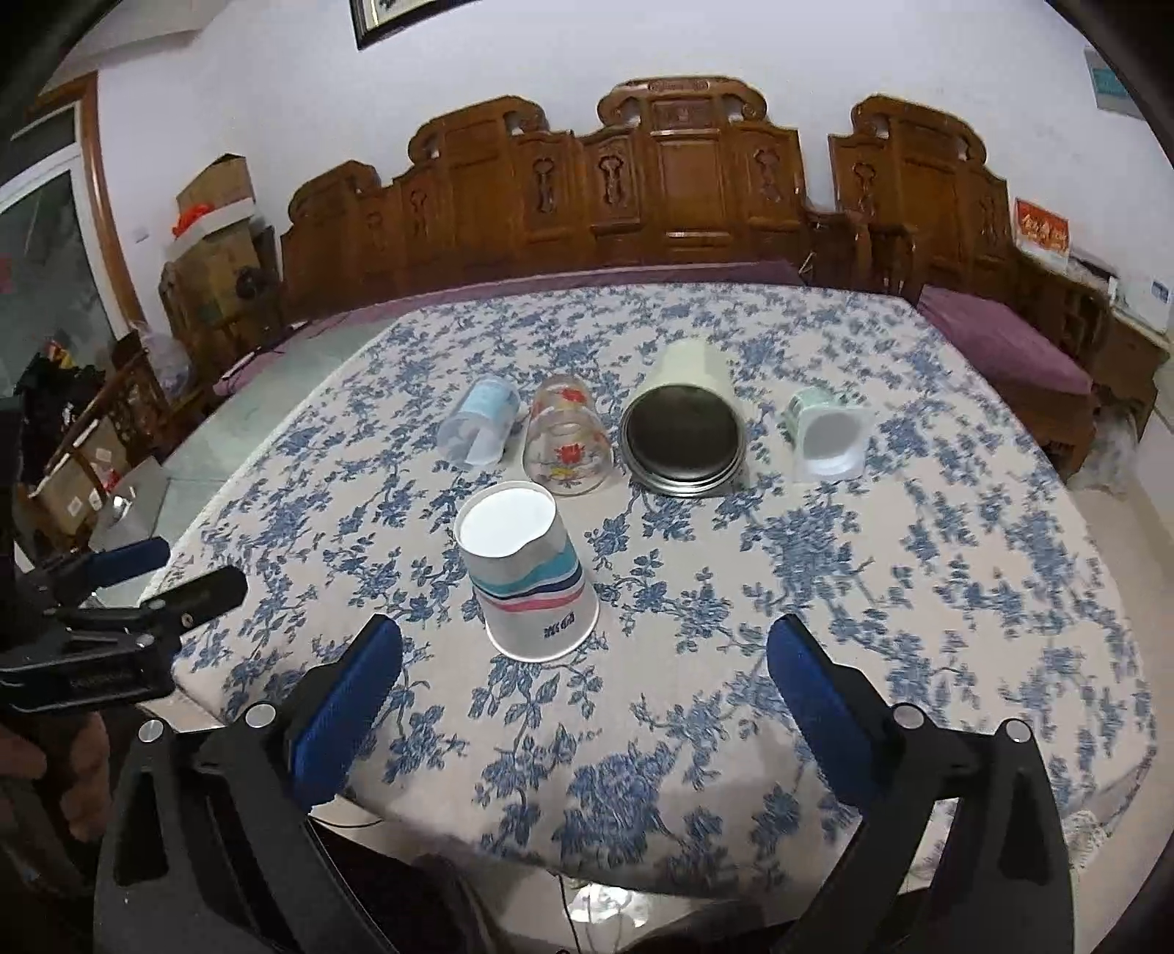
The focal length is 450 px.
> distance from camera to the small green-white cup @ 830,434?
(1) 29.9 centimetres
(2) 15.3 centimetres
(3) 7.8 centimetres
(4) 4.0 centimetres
1
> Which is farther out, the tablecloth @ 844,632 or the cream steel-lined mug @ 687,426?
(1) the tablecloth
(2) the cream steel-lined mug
2
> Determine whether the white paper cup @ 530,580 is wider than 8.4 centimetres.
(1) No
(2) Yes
1
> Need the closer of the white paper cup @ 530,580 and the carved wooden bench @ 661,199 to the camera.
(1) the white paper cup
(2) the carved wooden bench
1
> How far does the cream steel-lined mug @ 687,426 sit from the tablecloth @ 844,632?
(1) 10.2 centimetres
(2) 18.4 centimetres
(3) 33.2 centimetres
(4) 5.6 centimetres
2
